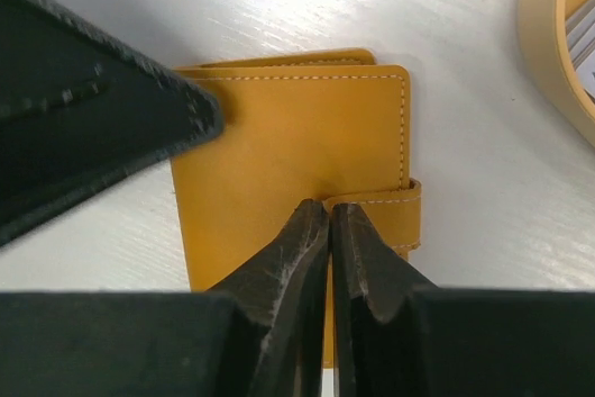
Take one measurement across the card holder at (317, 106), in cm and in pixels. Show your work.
True size ≈ 8.0 cm
Edges: (174, 181), (409, 152)
Size in pixels = √((409 - 174)² + (181 - 152)²) = 237 px
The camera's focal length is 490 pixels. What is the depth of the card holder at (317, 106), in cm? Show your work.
Distance = focal length · true size / size in pixels = 490 · 8.0 / 237 = 16.5 cm
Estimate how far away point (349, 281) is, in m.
0.086
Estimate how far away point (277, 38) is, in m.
0.160
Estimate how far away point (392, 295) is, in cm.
7.8
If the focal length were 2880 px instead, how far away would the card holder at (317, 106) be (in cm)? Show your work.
Distance = focal length · true size / size in pixels = 2880 · 8.0 / 237 = 97.2 cm
